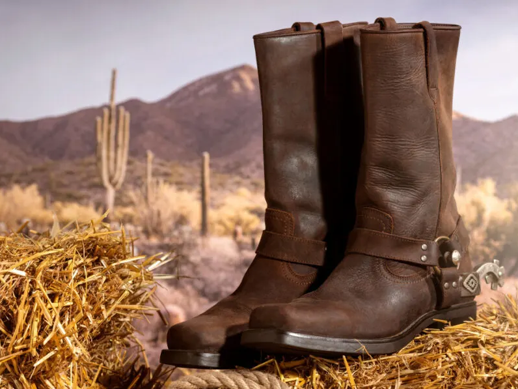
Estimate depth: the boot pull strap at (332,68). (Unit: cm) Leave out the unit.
104.9
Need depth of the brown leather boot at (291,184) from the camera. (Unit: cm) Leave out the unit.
105.5
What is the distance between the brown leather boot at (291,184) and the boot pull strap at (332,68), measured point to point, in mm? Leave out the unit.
140
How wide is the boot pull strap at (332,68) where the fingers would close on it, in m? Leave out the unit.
0.021
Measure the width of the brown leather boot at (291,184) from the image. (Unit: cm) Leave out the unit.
10.7
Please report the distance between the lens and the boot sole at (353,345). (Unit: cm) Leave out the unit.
90.8
